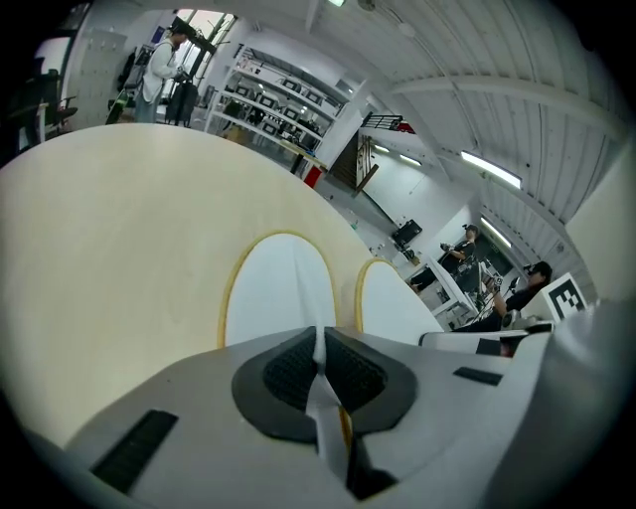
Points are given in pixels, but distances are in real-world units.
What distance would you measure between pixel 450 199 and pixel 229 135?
594.5cm

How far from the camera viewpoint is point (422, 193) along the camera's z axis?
174.82 inches

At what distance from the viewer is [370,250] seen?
2670 millimetres

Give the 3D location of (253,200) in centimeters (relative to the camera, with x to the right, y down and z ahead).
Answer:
(-13.9, -11.7, 29.0)

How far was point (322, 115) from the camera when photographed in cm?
223.1

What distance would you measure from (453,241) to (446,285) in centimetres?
391.9

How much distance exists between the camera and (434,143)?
2826mm

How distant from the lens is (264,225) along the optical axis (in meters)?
0.262

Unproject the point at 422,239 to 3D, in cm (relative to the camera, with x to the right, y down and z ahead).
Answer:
(321.0, -52.9, 417.0)

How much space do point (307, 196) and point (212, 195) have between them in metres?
0.293

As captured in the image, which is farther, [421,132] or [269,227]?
[421,132]

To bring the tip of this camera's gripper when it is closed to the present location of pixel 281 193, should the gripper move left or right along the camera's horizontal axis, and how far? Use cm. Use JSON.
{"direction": "left", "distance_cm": 11.1}

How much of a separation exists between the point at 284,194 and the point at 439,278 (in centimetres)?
158.8

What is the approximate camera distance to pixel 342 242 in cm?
37.8

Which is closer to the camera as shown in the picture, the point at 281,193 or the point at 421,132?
the point at 281,193

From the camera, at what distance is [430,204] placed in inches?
164.66

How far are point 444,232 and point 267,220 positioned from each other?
5172 millimetres

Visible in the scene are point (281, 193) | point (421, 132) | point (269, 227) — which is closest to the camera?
point (269, 227)

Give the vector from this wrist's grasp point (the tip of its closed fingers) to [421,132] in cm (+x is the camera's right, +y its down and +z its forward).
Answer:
(249.5, -309.8, 255.1)

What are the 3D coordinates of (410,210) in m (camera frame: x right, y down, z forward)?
(3.181, -1.607, 4.702)

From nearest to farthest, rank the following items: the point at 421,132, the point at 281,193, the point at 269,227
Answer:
the point at 269,227
the point at 281,193
the point at 421,132

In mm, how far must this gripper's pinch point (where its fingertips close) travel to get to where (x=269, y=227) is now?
214

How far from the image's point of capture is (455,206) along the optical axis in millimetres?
3531

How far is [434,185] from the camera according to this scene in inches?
162.78

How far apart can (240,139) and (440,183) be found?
5814 mm
